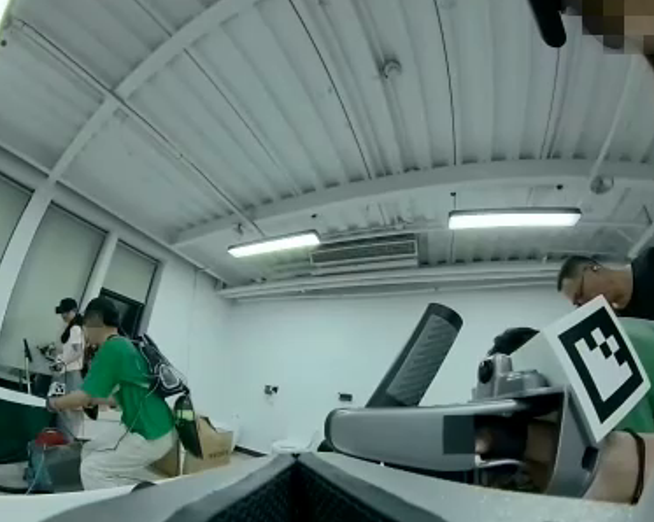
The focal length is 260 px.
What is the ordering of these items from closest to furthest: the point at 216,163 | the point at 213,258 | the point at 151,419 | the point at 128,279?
the point at 151,419 < the point at 216,163 < the point at 128,279 < the point at 213,258

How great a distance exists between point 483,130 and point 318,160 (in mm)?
1366

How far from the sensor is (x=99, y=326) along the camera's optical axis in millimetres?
1168

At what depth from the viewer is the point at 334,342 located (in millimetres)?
3661

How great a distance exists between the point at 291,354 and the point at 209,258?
6.630 ft

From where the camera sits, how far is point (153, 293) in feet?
10.751

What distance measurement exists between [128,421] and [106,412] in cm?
222.4

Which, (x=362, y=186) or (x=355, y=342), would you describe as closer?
(x=362, y=186)

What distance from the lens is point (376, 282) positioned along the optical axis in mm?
3496

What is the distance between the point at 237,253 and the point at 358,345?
2039 mm

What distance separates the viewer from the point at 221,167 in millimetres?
2489

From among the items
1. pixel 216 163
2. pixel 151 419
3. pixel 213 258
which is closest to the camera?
pixel 151 419

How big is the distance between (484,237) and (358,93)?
2.217m

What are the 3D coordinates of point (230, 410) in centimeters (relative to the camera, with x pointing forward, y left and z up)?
(360.8, 154.0, -238.8)

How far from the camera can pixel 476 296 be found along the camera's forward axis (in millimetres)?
3355

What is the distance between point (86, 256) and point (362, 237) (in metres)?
3.388

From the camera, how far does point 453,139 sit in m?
2.070

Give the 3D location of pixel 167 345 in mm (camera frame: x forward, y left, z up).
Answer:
(3208, 2272, -1139)

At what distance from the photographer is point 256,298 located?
4460mm

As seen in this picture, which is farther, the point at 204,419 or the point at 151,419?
the point at 204,419

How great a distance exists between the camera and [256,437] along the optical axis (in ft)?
10.761

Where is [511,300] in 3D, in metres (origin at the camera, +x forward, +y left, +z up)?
(3.180, -2.423, -0.409)

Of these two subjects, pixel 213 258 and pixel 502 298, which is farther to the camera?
pixel 213 258
